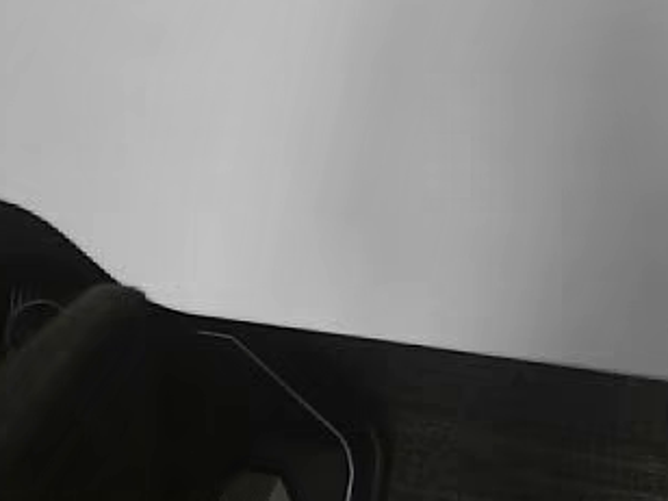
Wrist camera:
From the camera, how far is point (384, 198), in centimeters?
29.6
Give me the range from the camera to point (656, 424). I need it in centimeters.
84.8
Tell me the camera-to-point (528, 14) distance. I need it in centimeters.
28.9
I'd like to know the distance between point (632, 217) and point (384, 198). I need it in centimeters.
6.9
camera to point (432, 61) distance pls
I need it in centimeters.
29.2
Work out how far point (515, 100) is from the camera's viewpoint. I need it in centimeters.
29.1
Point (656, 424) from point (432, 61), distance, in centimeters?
63.0
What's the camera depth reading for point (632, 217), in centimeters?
28.9
